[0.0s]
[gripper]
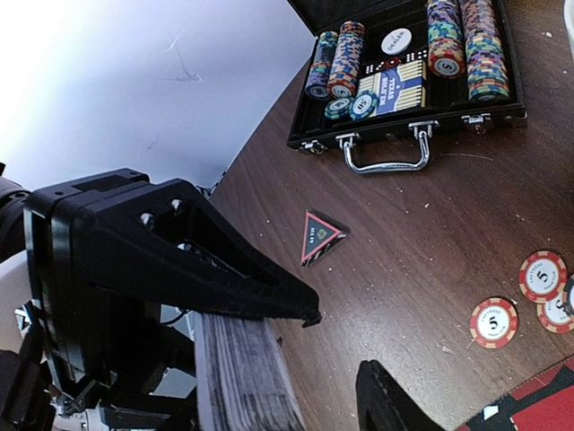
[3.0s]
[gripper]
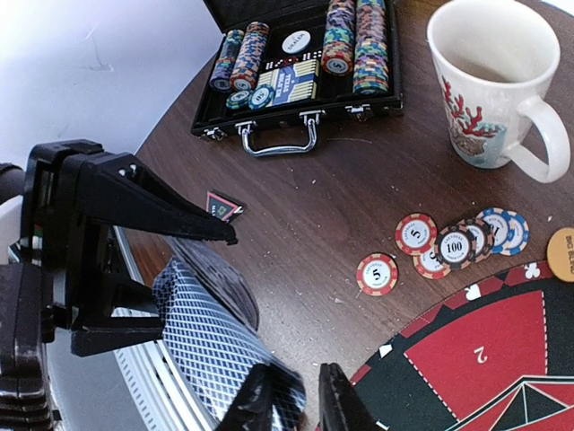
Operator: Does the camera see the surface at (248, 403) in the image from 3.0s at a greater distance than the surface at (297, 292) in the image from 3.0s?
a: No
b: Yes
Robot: a
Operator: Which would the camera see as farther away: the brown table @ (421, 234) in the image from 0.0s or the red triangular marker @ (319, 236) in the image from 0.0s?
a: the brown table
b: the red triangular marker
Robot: b
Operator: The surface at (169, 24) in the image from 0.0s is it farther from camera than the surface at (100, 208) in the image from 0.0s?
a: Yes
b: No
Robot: a
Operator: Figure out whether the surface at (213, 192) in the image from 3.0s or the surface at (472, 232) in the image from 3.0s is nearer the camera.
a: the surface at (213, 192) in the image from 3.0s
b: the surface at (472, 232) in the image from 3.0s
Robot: b
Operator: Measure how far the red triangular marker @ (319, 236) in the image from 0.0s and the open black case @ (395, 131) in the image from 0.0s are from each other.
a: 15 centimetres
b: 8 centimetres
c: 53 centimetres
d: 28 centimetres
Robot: a
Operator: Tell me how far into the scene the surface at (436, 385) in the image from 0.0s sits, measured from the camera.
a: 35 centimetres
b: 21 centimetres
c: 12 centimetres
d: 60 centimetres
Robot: b
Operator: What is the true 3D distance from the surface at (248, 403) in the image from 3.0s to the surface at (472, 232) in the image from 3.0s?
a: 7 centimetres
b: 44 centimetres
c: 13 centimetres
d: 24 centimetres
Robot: d
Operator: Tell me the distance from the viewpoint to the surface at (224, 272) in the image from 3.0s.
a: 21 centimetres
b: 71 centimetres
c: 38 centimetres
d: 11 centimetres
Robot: d
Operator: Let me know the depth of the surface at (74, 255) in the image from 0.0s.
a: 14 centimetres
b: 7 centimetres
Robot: b
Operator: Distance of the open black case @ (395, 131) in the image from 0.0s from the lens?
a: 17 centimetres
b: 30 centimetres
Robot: b
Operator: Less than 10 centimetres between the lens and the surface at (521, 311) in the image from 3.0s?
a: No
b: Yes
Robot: a
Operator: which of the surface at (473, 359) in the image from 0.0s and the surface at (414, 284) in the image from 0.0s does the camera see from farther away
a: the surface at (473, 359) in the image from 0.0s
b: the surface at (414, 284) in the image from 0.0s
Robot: b
